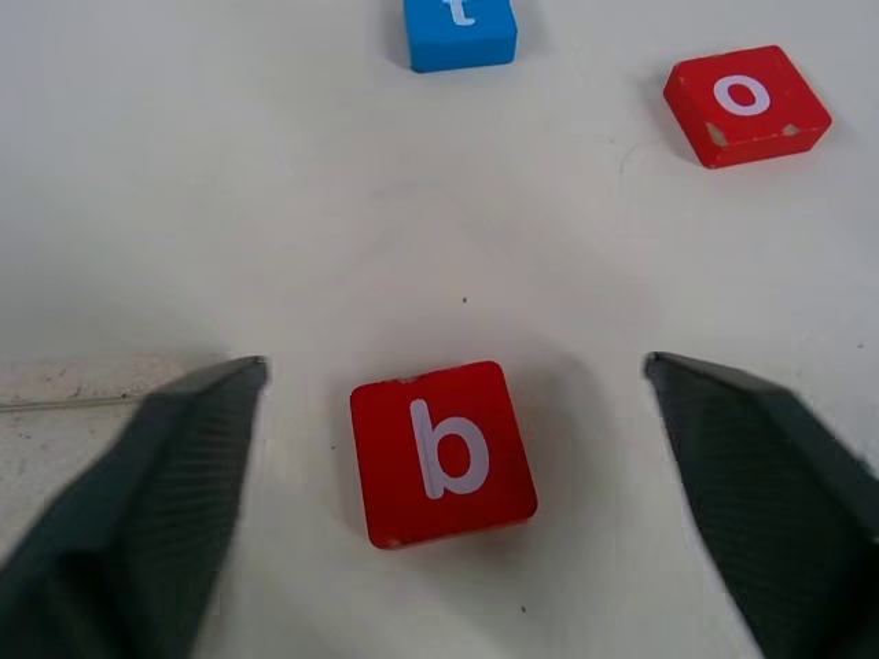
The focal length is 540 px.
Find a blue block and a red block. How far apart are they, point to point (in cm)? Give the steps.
Blue block: pixel (453, 33), depth ~ 15.7 cm
Red block: pixel (743, 106), depth ~ 14.0 cm
Gap across the image ~ 8.0 cm
Depth gap = 15.7 - 14.0 = 1.7 cm
Total distance = sqrt(gap across the image**2 + depth gap**2) = sqrt(8.0**2 + 1.7**2) = 8.2 cm
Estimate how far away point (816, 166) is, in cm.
13.9
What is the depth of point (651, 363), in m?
0.100
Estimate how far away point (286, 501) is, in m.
0.112
